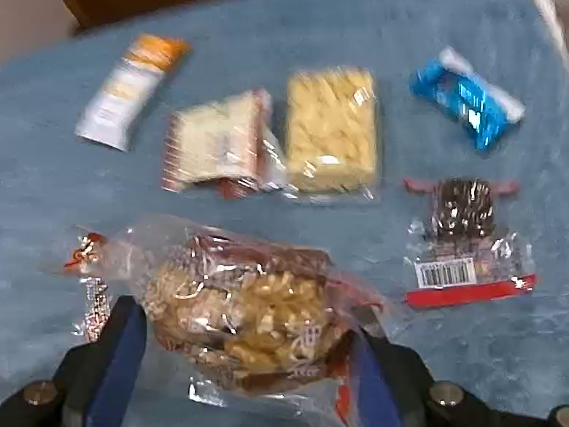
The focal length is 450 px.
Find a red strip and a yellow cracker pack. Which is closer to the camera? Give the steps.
Red strip: pixel (471, 293), depth ≈ 24.3 cm
Yellow cracker pack: pixel (332, 133), depth ≈ 29.4 cm
Depths: 24.3 < 29.4
Closer: red strip
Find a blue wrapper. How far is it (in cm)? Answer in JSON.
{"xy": [467, 100], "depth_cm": 28.4}
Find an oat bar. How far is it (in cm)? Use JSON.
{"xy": [131, 93], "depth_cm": 38.8}
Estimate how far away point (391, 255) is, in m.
0.272
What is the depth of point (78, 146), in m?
0.404
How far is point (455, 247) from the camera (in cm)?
25.9
